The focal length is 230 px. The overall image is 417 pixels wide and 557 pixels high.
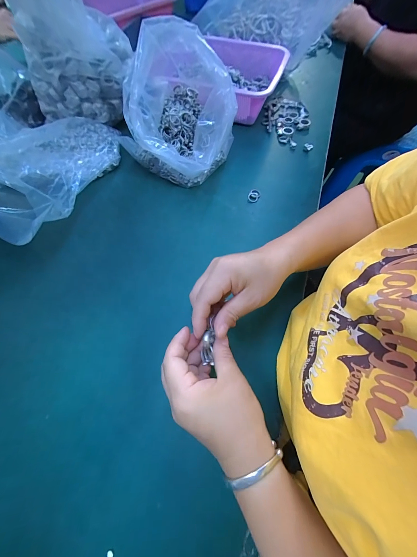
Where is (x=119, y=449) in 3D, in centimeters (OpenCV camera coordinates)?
(-10.3, 19.9, 26.5)

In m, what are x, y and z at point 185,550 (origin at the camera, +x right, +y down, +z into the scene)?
(-0.023, 0.275, 0.232)

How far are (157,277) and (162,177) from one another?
0.230 m

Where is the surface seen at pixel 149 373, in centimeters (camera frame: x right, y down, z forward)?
(-7.8, 12.7, 30.6)

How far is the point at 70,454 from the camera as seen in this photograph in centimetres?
26.1

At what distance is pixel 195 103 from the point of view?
45.1 cm

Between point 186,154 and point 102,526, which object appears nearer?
point 102,526

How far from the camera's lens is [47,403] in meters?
0.288

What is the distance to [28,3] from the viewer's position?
35.0cm

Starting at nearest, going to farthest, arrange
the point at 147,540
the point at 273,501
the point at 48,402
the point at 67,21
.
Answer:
the point at 273,501, the point at 147,540, the point at 48,402, the point at 67,21

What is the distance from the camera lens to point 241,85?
550 mm

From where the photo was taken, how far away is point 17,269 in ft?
1.240

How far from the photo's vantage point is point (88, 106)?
0.470m

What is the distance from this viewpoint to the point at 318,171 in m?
0.464

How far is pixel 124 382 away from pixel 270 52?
0.741 meters

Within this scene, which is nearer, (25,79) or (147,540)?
(147,540)

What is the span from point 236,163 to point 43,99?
41.3 centimetres

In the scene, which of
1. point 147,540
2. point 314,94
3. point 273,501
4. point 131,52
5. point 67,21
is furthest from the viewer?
point 314,94

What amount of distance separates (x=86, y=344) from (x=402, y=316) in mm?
349

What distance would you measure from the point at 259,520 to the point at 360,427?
0.099m

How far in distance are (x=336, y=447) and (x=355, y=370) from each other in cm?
5.3

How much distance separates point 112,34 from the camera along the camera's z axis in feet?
1.470

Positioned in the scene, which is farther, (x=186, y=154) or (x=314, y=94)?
(x=314, y=94)
